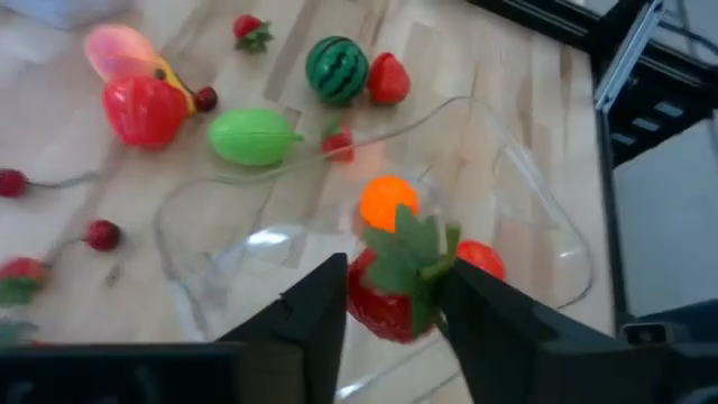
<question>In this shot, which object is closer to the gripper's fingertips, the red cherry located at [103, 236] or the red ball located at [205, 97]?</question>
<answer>the red cherry</answer>
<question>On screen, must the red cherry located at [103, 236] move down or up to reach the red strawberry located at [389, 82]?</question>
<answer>up</answer>
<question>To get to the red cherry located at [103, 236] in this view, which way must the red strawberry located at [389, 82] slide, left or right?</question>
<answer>left</answer>
